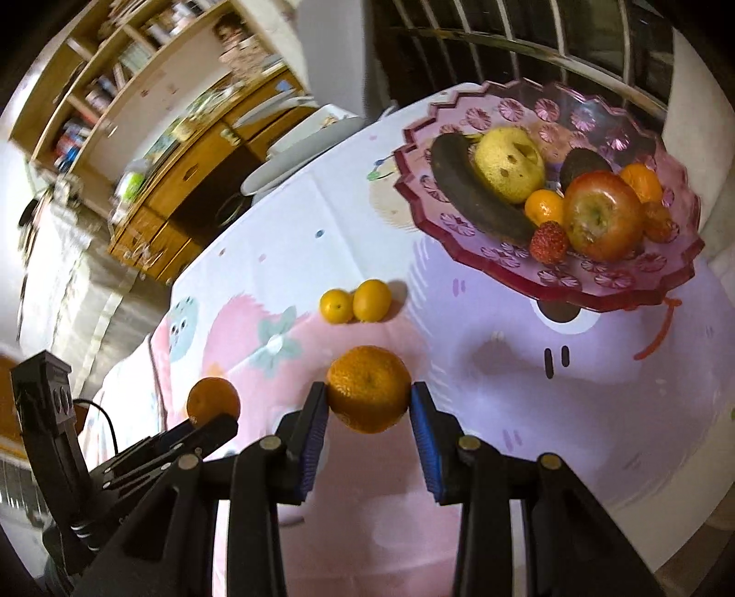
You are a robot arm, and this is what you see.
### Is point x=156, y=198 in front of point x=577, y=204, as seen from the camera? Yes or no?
No

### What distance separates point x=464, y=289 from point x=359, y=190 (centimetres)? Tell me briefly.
About 18.5 centimeters, straight-line.

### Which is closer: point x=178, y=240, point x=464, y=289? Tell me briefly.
That's point x=464, y=289.

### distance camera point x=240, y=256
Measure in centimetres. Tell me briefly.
It's roughly 37.3 centimeters from the lens.

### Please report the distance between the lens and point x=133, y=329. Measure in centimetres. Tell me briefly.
The camera is 117.2 centimeters from point x=133, y=329.

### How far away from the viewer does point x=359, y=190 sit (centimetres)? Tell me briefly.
It's about 31.7 centimeters away.

